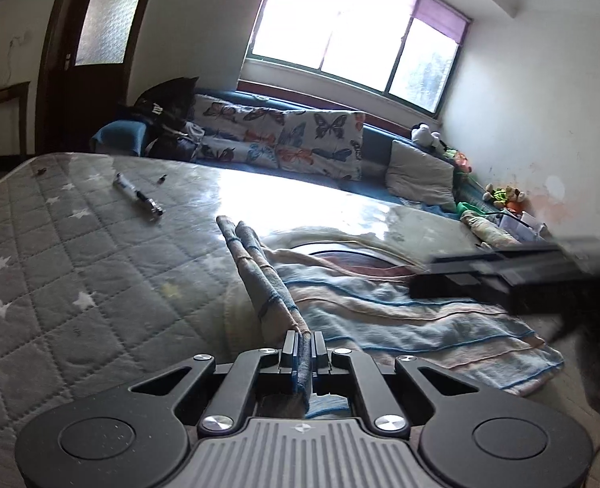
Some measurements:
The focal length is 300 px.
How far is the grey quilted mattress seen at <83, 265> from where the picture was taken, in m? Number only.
0.23
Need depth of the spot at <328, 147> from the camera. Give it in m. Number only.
1.89
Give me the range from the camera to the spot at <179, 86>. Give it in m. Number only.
1.56
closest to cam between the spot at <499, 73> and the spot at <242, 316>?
spot at <242, 316>
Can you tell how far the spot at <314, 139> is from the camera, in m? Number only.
1.85
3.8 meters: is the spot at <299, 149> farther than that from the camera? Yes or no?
no
